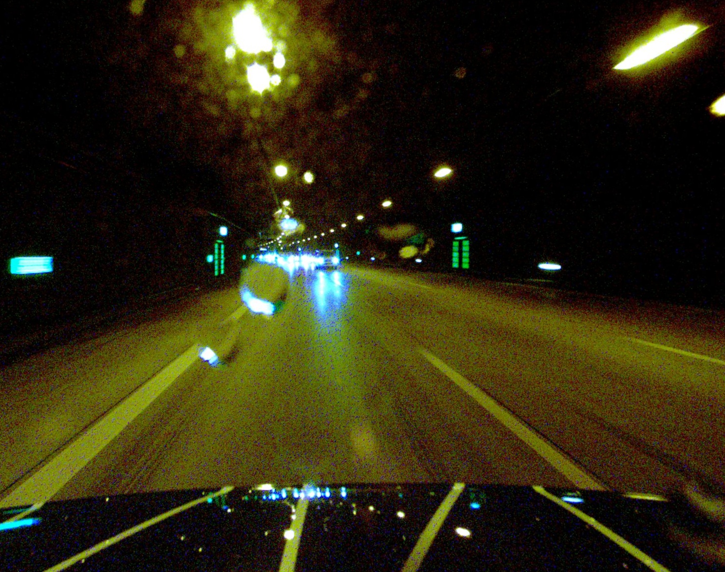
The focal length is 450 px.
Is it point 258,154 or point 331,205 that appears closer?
point 258,154

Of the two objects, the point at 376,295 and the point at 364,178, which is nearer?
the point at 376,295

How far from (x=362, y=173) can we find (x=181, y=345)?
12.4 m

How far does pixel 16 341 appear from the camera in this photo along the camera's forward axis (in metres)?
7.87

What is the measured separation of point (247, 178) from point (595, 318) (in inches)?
575

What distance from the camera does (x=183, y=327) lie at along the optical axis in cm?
1039

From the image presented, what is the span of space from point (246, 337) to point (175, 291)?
11342 millimetres

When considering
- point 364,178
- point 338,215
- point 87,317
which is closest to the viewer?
point 87,317

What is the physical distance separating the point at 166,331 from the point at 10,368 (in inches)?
142

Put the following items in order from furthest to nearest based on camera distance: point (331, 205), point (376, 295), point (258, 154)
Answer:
point (331, 205) > point (376, 295) > point (258, 154)

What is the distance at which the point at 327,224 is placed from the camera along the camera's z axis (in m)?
52.9

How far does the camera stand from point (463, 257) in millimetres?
30541

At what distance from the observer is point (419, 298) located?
52.5ft

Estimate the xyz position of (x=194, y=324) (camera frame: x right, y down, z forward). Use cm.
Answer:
(-423, 97, 1087)

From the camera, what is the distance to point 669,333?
9.03 m

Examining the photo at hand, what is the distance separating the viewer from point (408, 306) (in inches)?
533

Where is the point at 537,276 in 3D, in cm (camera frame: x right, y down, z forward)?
(772, -47, 2139)

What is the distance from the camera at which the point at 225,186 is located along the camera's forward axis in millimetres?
21901

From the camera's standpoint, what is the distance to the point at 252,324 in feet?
34.7

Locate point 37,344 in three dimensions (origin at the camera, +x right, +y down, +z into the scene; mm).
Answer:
(-6047, 1111, 7731)

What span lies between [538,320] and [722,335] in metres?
3.05

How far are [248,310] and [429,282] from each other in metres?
12.2

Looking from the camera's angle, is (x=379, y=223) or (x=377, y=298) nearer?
(x=377, y=298)
